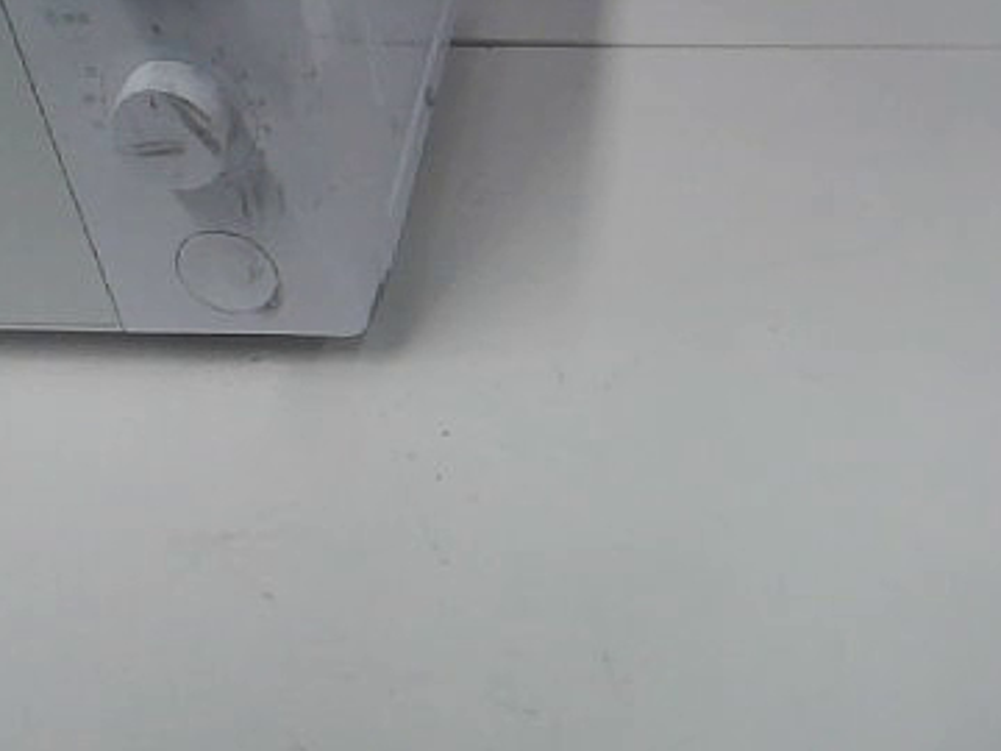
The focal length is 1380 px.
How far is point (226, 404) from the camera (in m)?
0.524
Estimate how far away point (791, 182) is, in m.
0.617
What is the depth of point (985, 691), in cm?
43.6
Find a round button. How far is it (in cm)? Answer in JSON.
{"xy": [229, 271], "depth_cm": 50.1}
